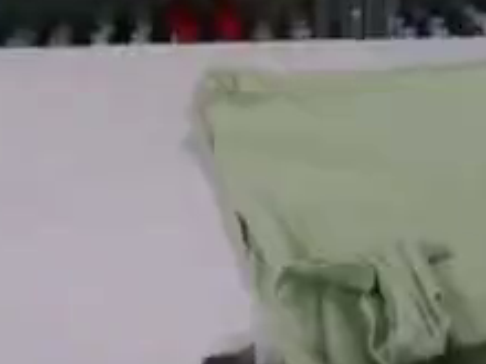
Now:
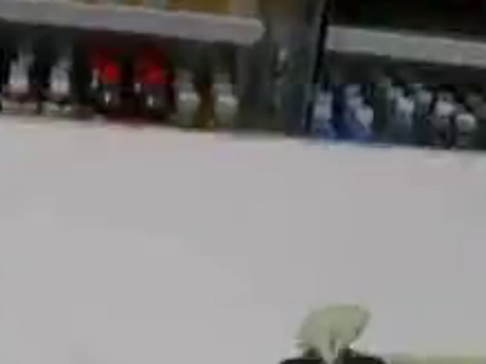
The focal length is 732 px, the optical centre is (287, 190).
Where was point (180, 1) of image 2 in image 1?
out of view
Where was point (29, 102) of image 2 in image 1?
hidden
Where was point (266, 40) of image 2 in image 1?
out of view
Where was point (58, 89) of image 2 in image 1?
hidden
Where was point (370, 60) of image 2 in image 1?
out of view
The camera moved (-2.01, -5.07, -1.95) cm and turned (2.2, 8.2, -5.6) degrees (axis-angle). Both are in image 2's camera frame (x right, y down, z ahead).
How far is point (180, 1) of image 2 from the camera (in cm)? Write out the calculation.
In image 1: out of view, so can't triangulate
Depth ≈ 124.1 cm
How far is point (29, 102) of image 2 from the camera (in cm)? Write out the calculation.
In image 1: hidden, so can't triangulate
Depth ≈ 122.8 cm
